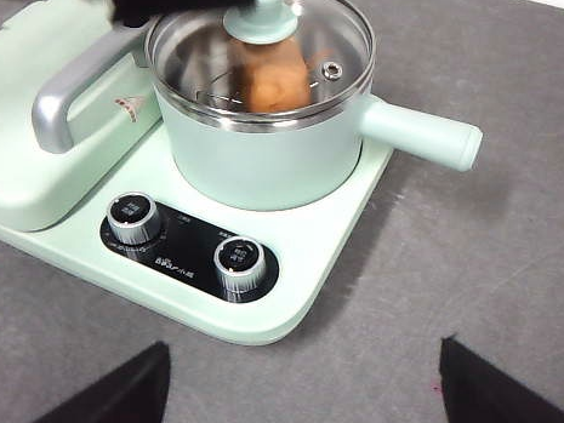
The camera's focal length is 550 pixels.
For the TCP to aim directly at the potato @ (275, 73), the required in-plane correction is 2.0 cm left and 3.5 cm up.
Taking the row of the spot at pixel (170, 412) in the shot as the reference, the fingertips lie above it.
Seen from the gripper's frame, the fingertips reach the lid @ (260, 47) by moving 3.0 cm left, 5.2 cm up and 27.6 cm forward.
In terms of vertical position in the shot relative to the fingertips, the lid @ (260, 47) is further up.
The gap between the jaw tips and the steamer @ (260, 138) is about 23.9 cm.
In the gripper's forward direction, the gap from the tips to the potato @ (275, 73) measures 28.0 cm.
